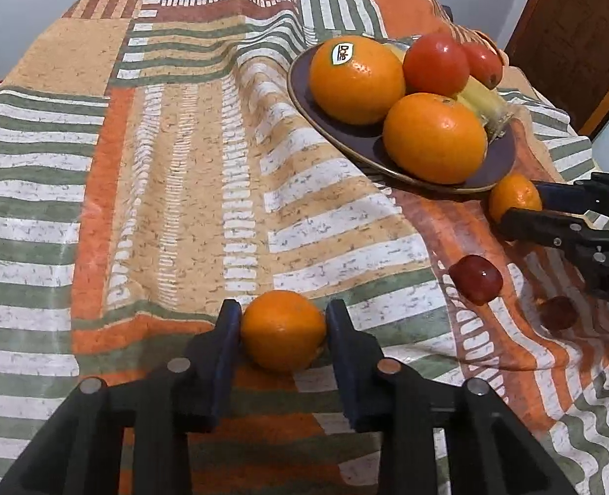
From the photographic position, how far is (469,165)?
0.145 metres

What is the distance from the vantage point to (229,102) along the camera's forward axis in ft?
0.656

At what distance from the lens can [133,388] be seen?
6.6 centimetres

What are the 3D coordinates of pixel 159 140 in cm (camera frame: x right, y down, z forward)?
(-9.9, -7.3, 18.0)

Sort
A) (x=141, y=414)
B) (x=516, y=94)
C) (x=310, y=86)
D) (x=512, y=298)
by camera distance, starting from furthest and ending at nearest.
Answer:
(x=516, y=94) > (x=310, y=86) > (x=512, y=298) > (x=141, y=414)

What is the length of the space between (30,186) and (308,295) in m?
0.174

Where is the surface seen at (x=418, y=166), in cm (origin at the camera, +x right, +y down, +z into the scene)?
(6.2, -4.3, 15.1)

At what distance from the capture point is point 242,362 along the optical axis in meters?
0.112

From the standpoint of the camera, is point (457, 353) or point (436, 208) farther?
point (436, 208)

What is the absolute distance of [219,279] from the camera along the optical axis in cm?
14.0

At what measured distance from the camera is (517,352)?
0.113 meters

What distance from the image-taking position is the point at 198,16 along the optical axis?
0.231 metres

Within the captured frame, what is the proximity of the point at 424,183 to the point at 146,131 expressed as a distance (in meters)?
0.183

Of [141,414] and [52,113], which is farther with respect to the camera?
[52,113]

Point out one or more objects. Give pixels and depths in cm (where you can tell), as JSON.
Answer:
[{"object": "patchwork tablecloth", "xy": [167, 171], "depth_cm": 17.0}, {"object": "plate", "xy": [363, 146], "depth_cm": 17.1}, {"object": "wooden door", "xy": [580, 14]}]

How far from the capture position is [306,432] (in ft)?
0.300

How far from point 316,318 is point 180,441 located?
0.223 feet

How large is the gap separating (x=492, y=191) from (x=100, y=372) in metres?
0.241
